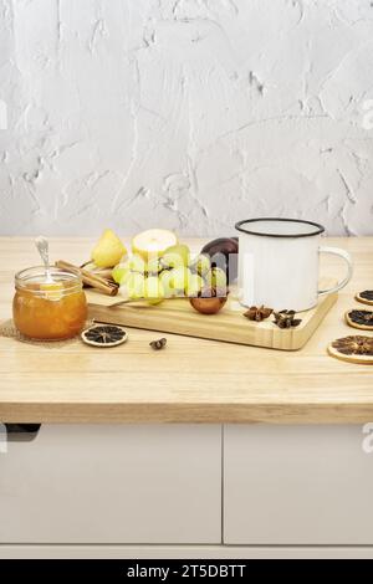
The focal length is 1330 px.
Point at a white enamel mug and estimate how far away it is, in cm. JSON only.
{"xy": [284, 264], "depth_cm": 119.1}
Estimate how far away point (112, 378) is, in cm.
110.4
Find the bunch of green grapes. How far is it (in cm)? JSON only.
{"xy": [168, 276], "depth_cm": 123.4}
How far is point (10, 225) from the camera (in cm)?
159.9
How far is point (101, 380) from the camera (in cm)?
109.9
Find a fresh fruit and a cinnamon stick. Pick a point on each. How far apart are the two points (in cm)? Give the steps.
Fresh fruit: at (224, 255), depth ≈ 131.3 cm
Cinnamon stick: at (91, 278), depth ≈ 126.8 cm
Difference across the image ≈ 13.0 cm
Depth difference = 131.3 - 126.8 = 4.5 cm
Total distance = √(difference across the image² + depth difference²) = √(13.0² + 4.5²) = 13.8 cm
